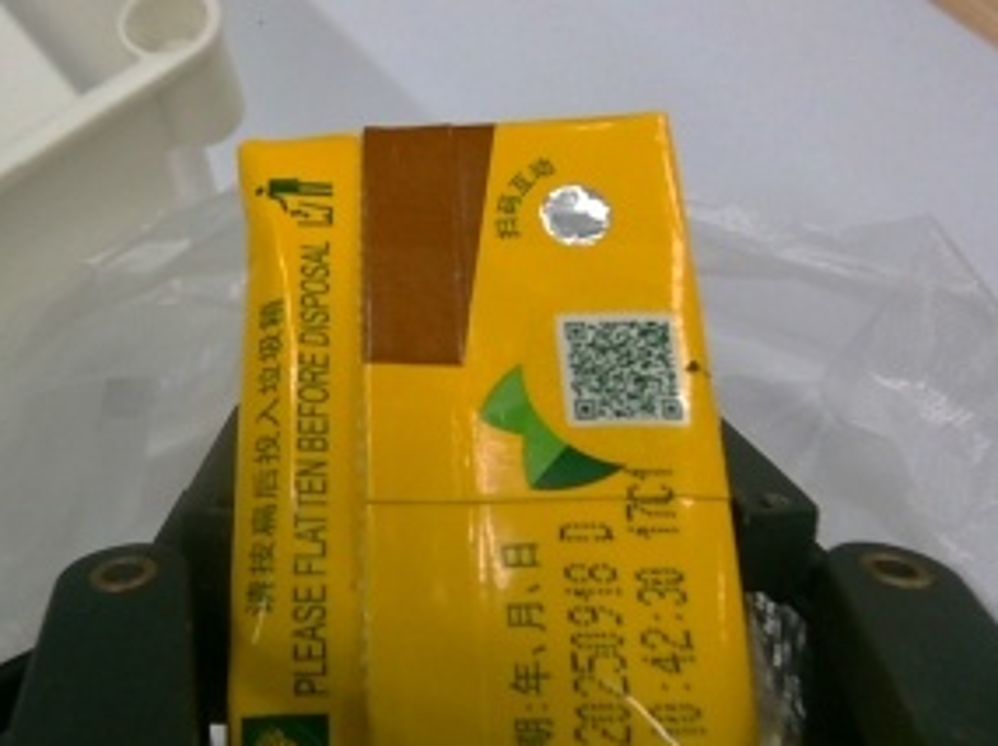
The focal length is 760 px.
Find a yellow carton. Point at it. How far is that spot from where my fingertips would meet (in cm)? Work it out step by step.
Where the fingertips would meet: at (482, 464), depth ≈ 11.2 cm
Yellow carton: at (488, 691), depth ≈ 6.6 cm
Ahead = object depth - fingertip depth = 6.6 - 11.2 = -4.6 cm
Right of the fingertips ≈ -0.3 cm
Down from the fingertips ≈ 1.7 cm
Straight-line distance = sqrt(ahead^2 + right^2 + down^2) = sqrt((-4.6)^2 + (-0.3)^2 + 1.7^2) = 4.9 cm
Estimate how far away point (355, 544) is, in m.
0.07
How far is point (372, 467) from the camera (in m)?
0.07
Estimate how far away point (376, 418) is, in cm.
7.5
